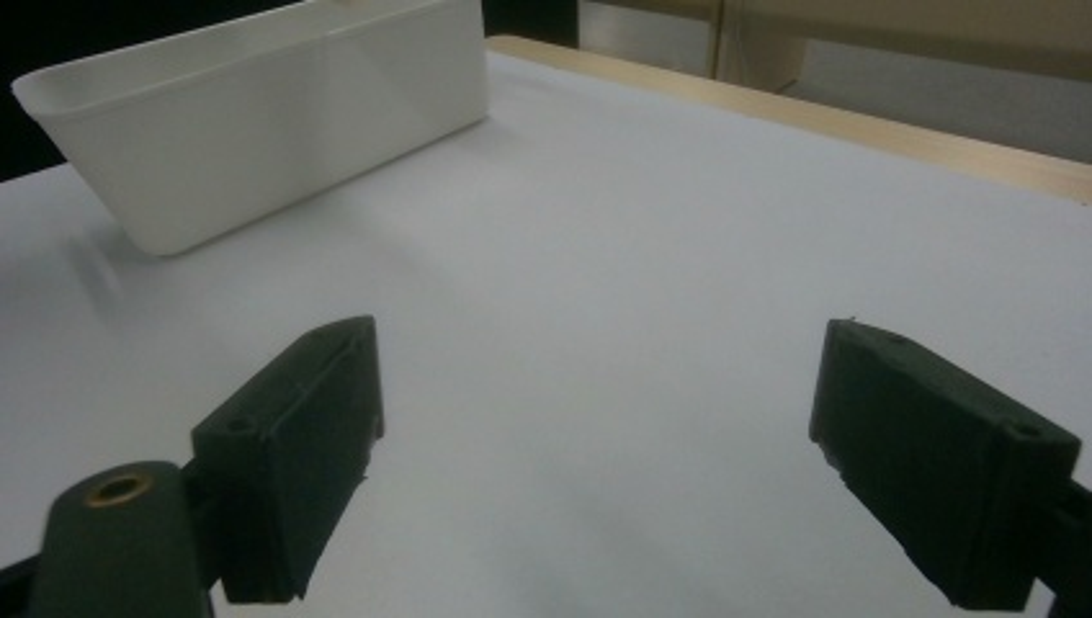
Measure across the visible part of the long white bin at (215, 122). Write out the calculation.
Real size ≈ 25.8 cm
Edge pixels: (76, 169), (483, 65)
Size in pixels = sqrt((483 - 76)^2 + (169 - 65)^2) = 420 px
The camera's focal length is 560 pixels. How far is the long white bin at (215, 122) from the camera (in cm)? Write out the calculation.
Depth = focal length * real size / size in pixels = 560 * 25.8 / 420 = 34.4 cm
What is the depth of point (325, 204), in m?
0.371
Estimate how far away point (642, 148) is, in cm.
39.4
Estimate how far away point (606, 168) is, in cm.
37.6
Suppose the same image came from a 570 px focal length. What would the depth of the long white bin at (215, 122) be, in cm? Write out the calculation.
Depth = focal length * real size / size in pixels = 570 * 25.8 / 420 = 35.0 cm
